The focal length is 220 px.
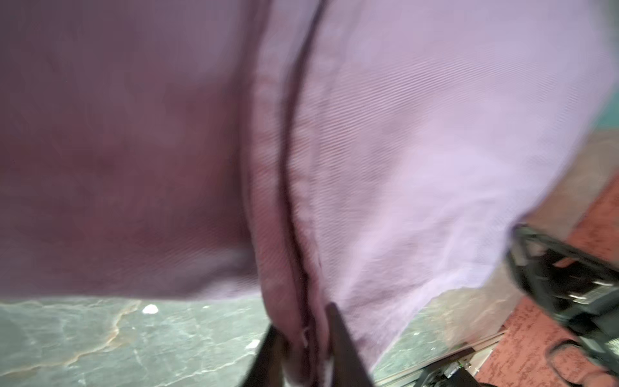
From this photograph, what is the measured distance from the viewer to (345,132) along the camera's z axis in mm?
97

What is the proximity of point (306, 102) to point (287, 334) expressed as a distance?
0.08 metres

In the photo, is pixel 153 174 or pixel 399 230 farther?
pixel 399 230

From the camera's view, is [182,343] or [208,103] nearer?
[208,103]

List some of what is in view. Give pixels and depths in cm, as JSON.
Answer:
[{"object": "trousers", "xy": [401, 134], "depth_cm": 10.7}]

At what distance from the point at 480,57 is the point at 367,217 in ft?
0.31

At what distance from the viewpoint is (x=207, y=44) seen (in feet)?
0.24

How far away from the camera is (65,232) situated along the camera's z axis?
8.0 cm

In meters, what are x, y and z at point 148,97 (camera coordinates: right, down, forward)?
(-0.054, -0.030, 0.073)

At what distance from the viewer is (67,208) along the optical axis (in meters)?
0.08

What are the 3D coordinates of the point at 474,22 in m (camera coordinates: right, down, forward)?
(0.077, -0.073, 0.100)

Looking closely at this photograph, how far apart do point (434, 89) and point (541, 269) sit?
21.1 centimetres

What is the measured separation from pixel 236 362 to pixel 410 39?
0.689ft

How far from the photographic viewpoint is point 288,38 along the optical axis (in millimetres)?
77

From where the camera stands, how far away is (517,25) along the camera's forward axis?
11.1cm

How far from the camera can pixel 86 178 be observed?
76mm

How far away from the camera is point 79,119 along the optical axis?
0.226ft
